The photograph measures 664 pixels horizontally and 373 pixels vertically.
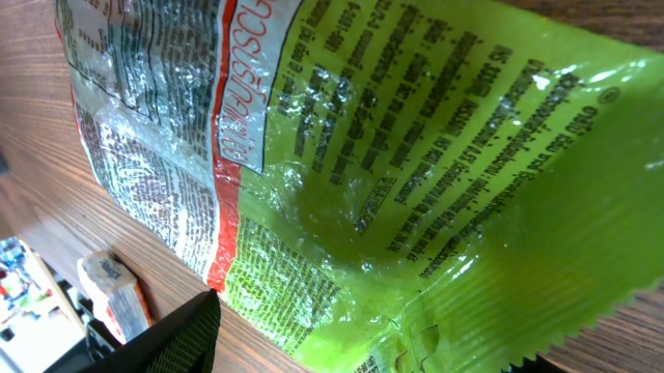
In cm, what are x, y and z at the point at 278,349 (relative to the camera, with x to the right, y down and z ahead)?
(-2.6, 8.7, 17.6)

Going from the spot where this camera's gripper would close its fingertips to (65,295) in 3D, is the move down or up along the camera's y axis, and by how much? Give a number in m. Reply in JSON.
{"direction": "down", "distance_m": 0.566}

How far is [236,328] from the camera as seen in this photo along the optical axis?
199mm

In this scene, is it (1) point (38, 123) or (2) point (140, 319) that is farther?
(2) point (140, 319)

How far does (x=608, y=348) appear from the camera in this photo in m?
0.074

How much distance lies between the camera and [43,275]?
1675 millimetres

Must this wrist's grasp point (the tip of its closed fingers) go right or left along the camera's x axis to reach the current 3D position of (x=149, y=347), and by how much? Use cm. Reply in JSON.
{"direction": "left", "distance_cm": 3.3}

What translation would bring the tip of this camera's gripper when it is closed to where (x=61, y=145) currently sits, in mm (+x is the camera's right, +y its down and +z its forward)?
(-190, -63, 142)

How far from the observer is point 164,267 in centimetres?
22.5

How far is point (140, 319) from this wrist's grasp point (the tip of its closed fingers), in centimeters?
26.8

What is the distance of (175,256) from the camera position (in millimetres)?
203

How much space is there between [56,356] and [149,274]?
8.231 feet

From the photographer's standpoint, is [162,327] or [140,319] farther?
[140,319]

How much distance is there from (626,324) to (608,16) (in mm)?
61

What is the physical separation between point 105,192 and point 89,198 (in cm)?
4.2

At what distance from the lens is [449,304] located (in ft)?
0.236

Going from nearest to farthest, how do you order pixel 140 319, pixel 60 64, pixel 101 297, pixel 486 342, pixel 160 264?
pixel 486 342 → pixel 60 64 → pixel 160 264 → pixel 101 297 → pixel 140 319

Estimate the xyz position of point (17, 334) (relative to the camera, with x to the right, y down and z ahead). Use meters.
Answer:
(-1.716, 0.820, 1.840)

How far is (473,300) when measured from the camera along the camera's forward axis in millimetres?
66

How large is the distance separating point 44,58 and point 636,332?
268 millimetres

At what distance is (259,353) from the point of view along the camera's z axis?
0.195 metres

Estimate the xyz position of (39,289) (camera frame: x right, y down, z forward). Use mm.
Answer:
(-1516, 547, 1749)

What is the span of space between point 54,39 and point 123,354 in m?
0.179

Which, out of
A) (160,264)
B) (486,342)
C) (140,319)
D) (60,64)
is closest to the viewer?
(486,342)

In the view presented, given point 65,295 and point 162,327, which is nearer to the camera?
point 162,327

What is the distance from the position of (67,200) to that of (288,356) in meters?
0.256

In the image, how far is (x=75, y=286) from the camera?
0.510m
